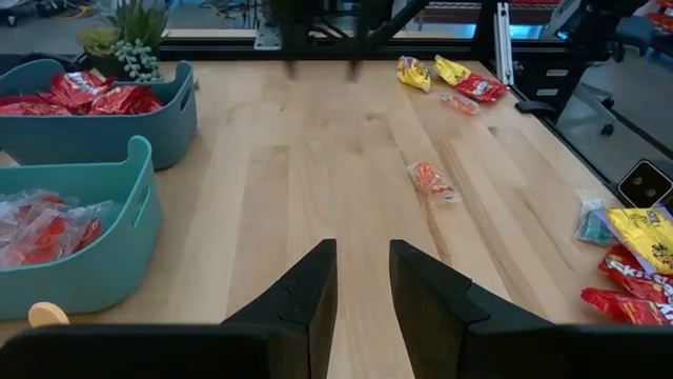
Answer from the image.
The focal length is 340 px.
Query: How far past the fingertips, in the pointing direction, is the red candy packet seen at (x=634, y=311)? Answer in millimeters. Format: JSON
Result: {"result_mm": 105}
Query: Align with the red candy packet seen at (x=634, y=311): left or right? Format: JSON
Result: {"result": "right"}
Query: vertical offset, wrist-cam image, gripper line to the red candy packet seen at (x=634, y=311)
Answer in millimeters. Format: JSON Positive means up.
Result: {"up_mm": -108}
